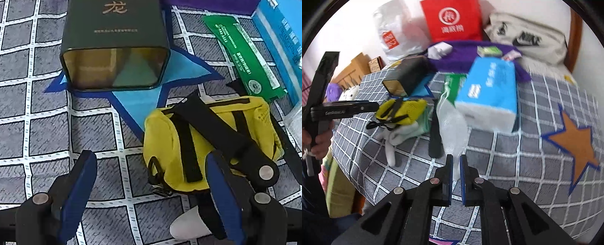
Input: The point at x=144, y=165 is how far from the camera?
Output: ~17.4 cm
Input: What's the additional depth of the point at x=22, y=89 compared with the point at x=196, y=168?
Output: ~3.6 cm
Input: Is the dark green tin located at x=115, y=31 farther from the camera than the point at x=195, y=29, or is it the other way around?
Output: The point at x=195, y=29
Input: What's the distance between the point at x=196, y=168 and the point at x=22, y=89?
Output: ~16.5 cm
